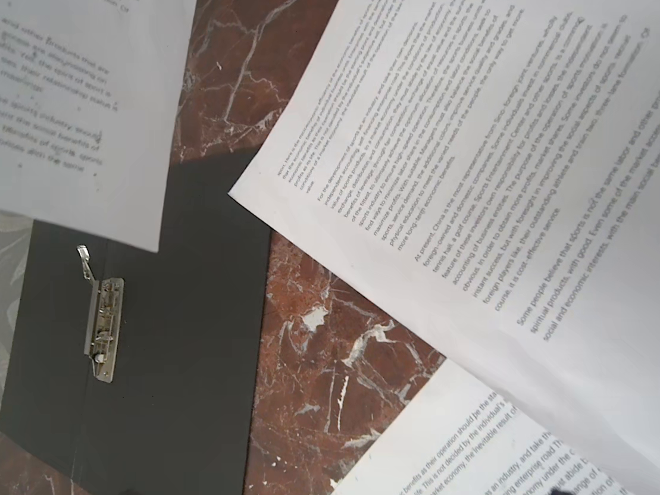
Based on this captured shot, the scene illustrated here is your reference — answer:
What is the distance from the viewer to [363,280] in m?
0.256

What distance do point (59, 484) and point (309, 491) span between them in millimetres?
356

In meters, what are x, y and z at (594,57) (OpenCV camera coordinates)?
(0.131, -0.088, 0.203)

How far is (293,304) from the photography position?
0.287 meters

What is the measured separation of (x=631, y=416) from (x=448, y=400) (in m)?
0.081

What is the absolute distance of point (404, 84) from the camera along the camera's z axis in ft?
0.877

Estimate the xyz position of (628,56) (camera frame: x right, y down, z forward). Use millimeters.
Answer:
(142, -85, 194)

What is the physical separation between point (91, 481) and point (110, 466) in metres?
0.038

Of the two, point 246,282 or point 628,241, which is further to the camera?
point 246,282

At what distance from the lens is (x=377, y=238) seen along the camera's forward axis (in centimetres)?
25.5

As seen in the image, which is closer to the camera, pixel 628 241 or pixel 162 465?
pixel 628 241

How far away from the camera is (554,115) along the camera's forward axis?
0.208 metres

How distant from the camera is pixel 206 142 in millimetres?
386

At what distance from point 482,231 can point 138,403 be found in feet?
1.106

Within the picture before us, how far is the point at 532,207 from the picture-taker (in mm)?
205

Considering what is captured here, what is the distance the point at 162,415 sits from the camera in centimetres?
34.7

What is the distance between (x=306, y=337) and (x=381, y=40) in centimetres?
19.8

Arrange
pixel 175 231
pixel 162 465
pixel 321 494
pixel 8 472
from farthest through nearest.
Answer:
1. pixel 8 472
2. pixel 175 231
3. pixel 162 465
4. pixel 321 494

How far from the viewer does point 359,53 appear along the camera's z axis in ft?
0.965

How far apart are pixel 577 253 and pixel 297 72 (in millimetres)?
241

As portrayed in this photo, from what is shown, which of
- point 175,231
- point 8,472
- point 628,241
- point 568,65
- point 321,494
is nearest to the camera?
point 628,241

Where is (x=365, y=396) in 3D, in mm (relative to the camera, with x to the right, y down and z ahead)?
(22, 86, 240)

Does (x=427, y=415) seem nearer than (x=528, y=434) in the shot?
No
